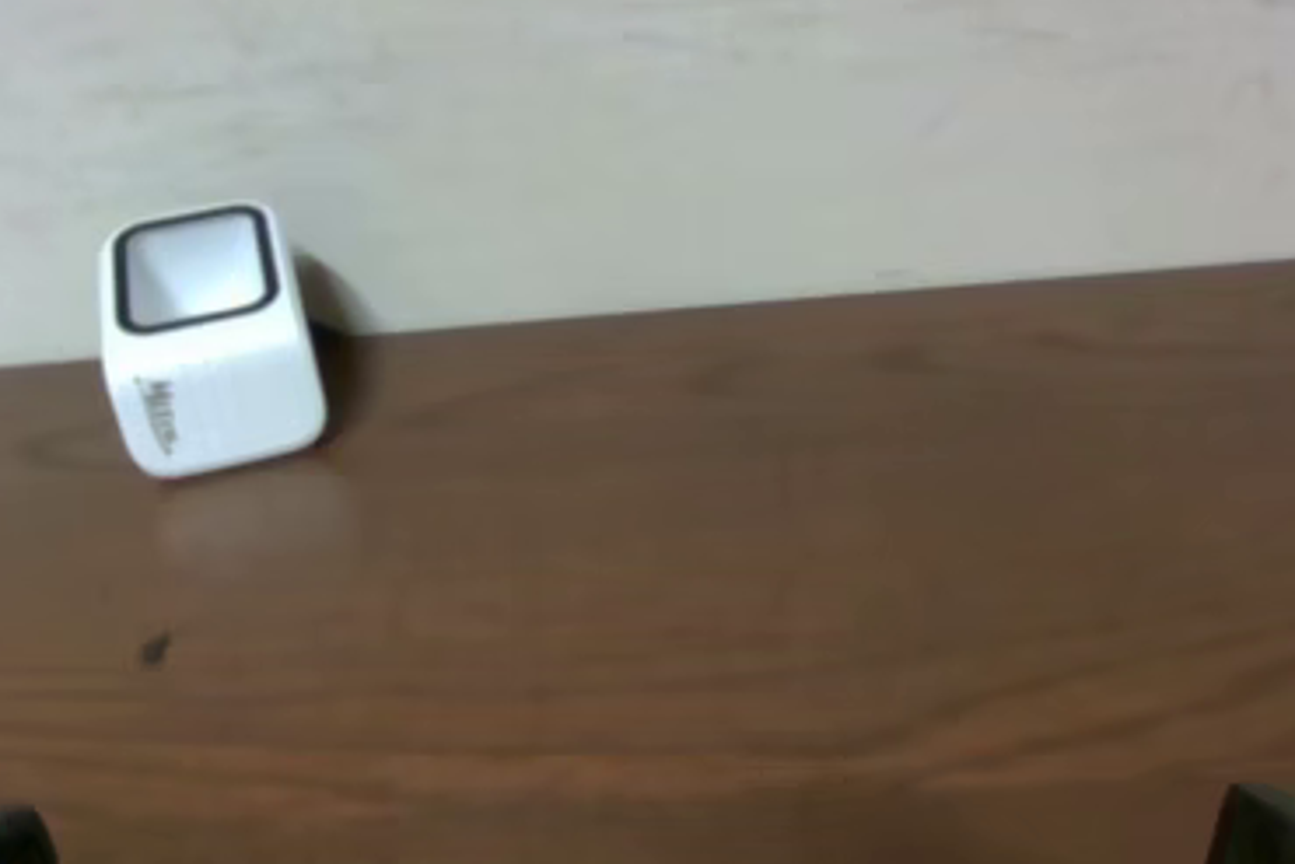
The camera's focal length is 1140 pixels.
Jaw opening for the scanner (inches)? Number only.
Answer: 3.4
